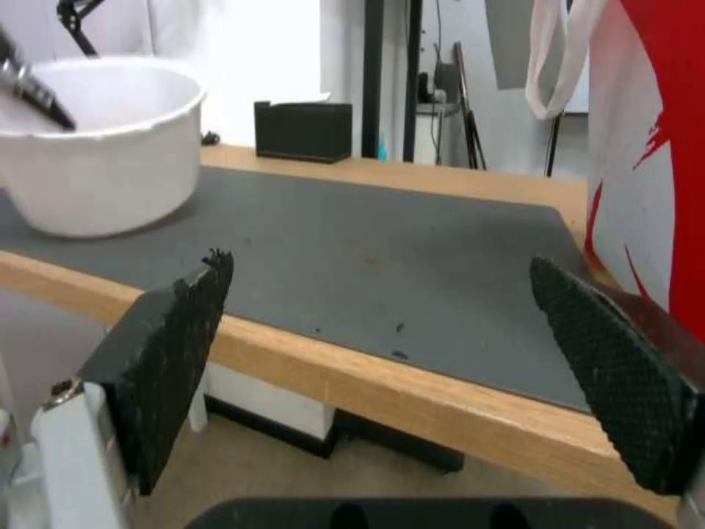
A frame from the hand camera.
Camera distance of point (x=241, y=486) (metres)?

about 1.14 metres

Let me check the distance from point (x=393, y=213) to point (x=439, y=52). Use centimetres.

about 261 centimetres

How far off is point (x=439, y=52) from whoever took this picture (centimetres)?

about 275 centimetres

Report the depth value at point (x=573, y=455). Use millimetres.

about 184 millimetres

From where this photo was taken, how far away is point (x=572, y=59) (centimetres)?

about 23 centimetres

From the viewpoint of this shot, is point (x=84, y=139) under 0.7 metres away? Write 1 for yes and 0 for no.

1

